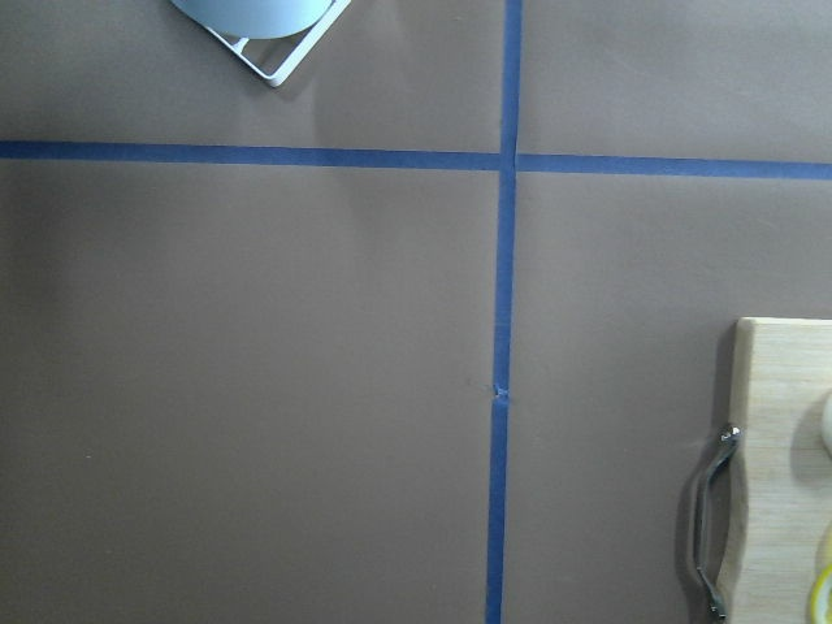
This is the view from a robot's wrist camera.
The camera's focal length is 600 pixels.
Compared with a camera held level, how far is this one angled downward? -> 87°
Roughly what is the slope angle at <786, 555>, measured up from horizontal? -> 1°
